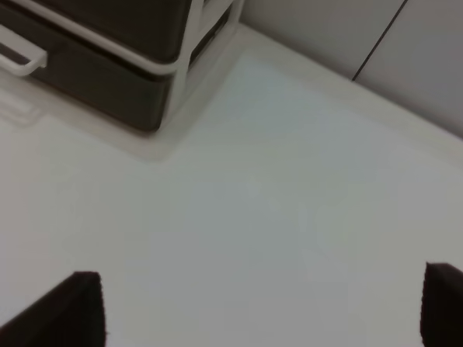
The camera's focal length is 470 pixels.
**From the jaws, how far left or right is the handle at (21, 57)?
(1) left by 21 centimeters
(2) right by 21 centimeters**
1

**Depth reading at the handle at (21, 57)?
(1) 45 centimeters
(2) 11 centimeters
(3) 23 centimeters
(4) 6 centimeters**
1

